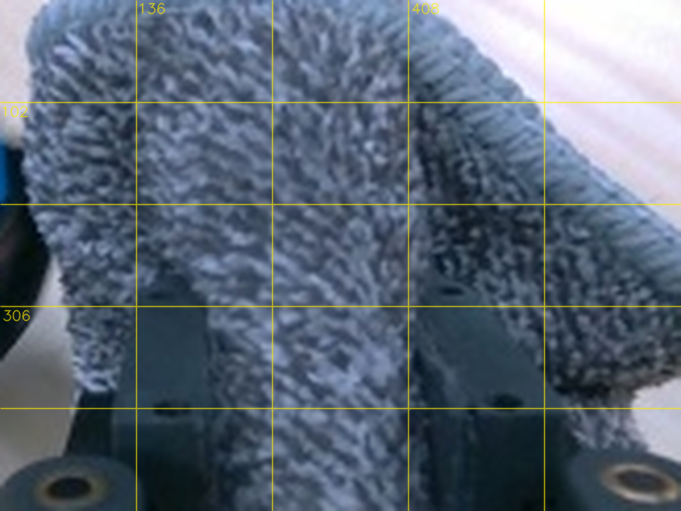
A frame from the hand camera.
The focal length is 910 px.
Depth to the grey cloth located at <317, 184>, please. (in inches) 3.6 inches
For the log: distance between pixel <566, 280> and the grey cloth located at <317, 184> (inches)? 1.2 inches
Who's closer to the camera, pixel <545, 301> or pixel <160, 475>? pixel <160, 475>
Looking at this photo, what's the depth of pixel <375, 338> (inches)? 3.4 inches
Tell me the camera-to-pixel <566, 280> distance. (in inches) 3.9 inches
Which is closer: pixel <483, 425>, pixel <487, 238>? pixel <483, 425>
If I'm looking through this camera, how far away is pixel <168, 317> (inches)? 3.4 inches
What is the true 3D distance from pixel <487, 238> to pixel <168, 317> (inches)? 1.4 inches
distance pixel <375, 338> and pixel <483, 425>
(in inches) 0.6 inches
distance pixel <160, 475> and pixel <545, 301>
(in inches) 2.0 inches
